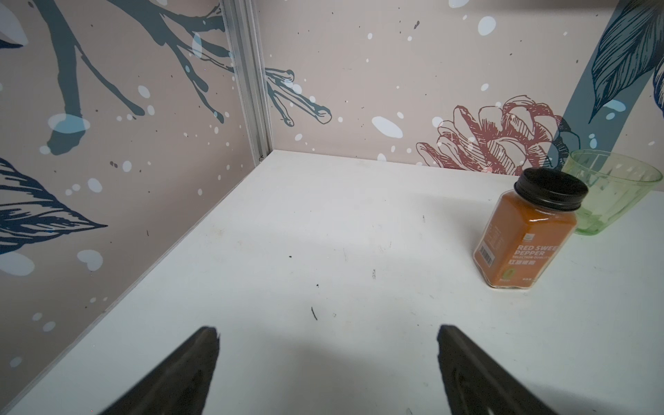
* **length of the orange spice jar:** 10.9 cm
